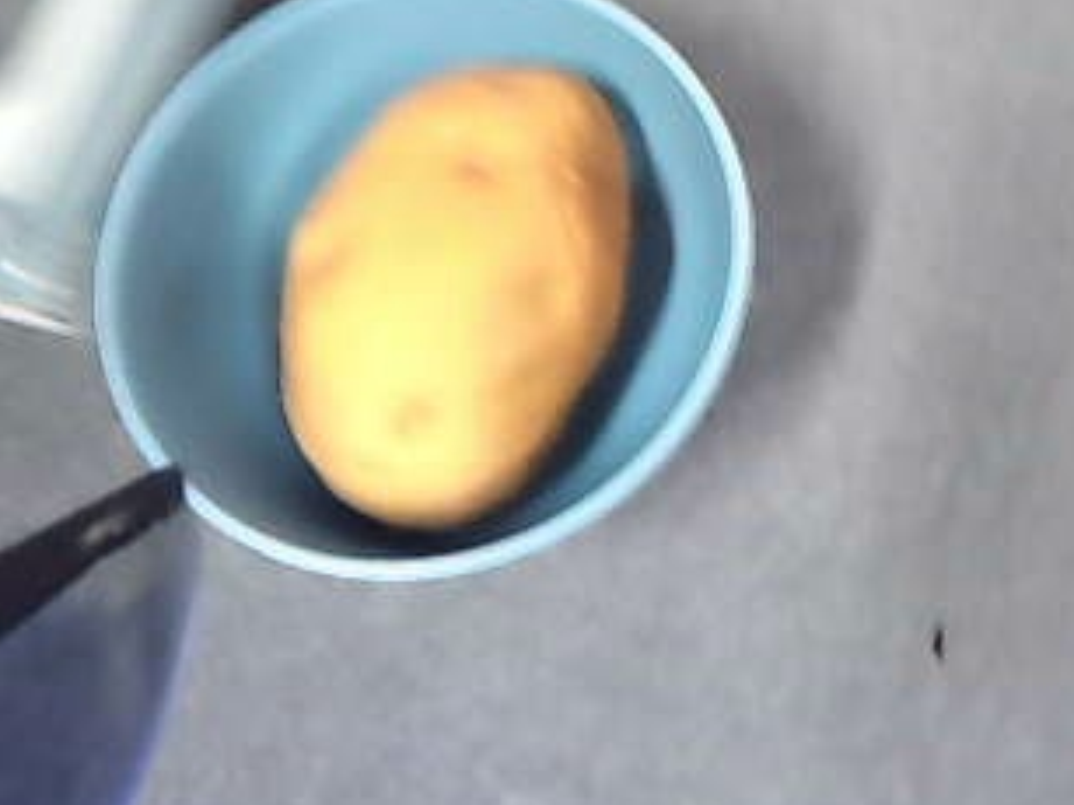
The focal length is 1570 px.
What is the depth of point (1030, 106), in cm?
35.1
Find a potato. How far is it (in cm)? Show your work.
Location: (463, 246)
Edge pixels: (433, 525), (474, 72)
Span in the image = √((474 - 433)² + (525 - 72)²) = 455 px
Real span ≈ 8.8 cm
Depth = focal length · real span / span in the image = 1570 · 8.8 / 455 = 30.4 cm
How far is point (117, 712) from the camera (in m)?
0.09
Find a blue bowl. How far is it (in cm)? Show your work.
Location: (222, 173)
Edge pixels: (99, 271), (750, 271)
Span in the image = 750 - 99 = 651 px
Real span ≈ 12.1 cm
Depth = focal length · real span / span in the image = 1570 · 12.1 / 651 = 29.2 cm
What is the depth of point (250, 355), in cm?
32.1
